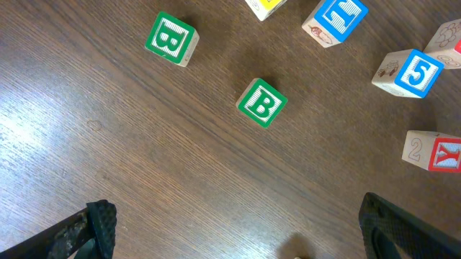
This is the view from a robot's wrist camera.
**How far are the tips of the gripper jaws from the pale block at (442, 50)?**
Approximately 222 millimetres

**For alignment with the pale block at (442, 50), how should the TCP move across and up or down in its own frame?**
Right: 174 millimetres; up: 47 millimetres

